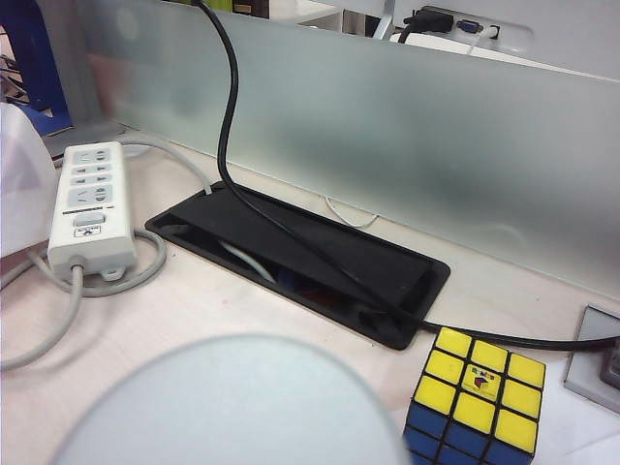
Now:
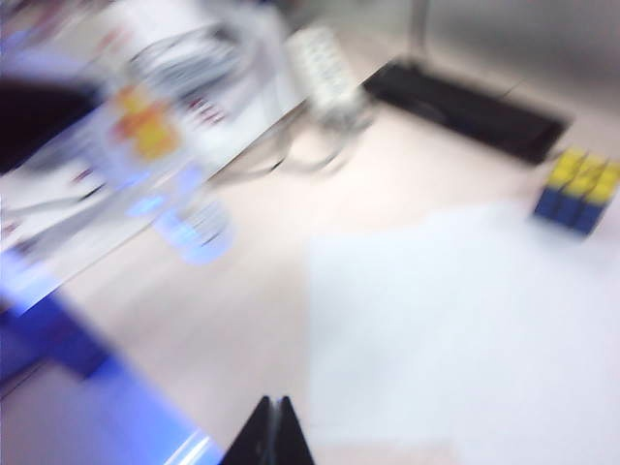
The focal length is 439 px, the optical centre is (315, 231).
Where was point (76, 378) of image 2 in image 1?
out of view
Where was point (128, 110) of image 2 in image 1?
out of view
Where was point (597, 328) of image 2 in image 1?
out of view
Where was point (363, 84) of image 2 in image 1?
[152, 221]
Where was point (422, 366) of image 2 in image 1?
out of view
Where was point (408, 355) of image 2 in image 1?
out of view
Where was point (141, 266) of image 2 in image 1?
out of view
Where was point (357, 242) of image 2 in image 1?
out of view
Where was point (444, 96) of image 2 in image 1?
[265, 239]
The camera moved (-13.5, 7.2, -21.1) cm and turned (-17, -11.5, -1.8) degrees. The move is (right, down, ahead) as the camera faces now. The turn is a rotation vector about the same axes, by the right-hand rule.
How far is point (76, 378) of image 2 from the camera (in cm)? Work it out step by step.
Match in image 1: out of view, so can't triangulate
Depth ≈ 125.1 cm
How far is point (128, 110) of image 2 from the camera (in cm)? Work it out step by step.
Match in image 1: out of view, so can't triangulate
Depth ≈ 22.9 cm
